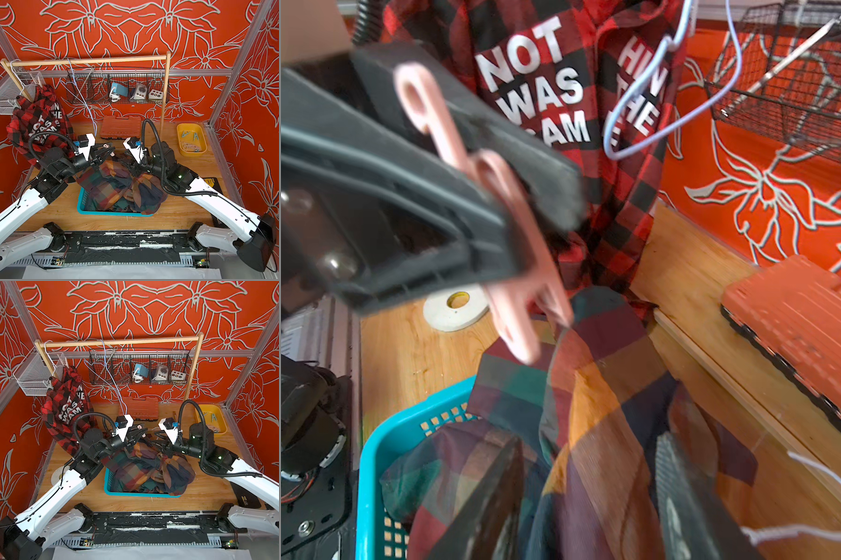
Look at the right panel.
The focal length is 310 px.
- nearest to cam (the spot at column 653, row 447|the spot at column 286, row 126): The spot at column 286, row 126.
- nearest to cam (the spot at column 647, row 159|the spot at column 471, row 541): The spot at column 471, row 541.
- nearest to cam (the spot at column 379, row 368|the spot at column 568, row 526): The spot at column 568, row 526.
